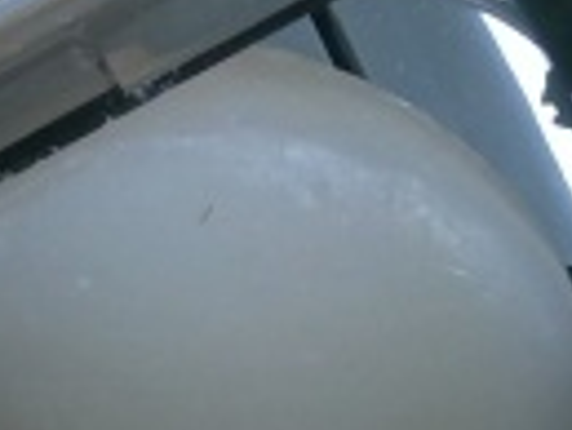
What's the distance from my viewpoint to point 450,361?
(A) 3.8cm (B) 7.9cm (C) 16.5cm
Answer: B
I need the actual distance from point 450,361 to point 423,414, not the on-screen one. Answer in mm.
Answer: 5mm
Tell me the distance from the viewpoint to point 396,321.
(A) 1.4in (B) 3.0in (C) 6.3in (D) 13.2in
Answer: B
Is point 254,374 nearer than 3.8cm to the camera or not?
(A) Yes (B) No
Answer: B
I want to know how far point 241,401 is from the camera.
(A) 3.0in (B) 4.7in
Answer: A
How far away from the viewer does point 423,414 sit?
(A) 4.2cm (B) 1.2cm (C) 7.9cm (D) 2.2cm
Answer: C
